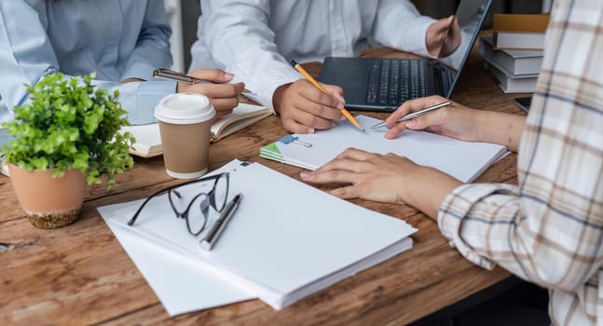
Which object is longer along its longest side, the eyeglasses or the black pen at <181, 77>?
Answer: That's the black pen.
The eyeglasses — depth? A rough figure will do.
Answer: That's 1194 mm.
